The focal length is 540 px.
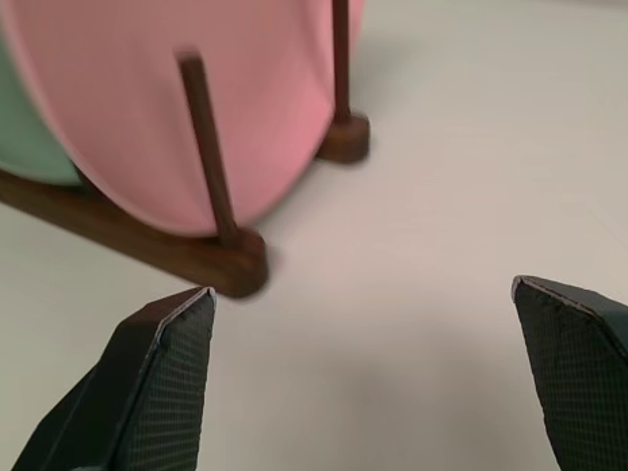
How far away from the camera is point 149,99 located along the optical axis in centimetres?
18.4

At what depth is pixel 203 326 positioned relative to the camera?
0.092m

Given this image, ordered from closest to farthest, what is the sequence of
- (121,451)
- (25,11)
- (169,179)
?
(121,451), (25,11), (169,179)

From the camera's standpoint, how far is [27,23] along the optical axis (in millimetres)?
135

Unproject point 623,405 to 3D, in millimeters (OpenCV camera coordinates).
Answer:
(40, 22, 67)

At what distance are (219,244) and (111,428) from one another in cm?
15.3

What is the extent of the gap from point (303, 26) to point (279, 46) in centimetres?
1.7

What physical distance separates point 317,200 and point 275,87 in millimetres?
57

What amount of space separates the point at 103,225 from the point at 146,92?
7.2 centimetres

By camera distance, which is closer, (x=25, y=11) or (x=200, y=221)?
(x=25, y=11)

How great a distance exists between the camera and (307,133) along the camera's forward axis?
25.7 cm

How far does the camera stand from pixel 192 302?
8.8 cm

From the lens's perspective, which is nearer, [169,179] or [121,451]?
[121,451]

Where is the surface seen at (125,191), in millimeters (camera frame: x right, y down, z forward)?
(-61, -14, 175)

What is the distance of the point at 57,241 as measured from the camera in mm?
236

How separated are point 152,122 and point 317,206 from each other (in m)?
0.084

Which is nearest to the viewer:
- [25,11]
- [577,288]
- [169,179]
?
[577,288]

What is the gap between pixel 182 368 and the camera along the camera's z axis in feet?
0.258

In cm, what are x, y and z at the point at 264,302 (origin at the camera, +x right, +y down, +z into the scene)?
(-1.9, 2.6, 20.4)

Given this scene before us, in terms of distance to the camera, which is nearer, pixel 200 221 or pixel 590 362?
pixel 590 362

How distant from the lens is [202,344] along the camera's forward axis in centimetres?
9.1

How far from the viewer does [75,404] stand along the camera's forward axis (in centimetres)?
6.3
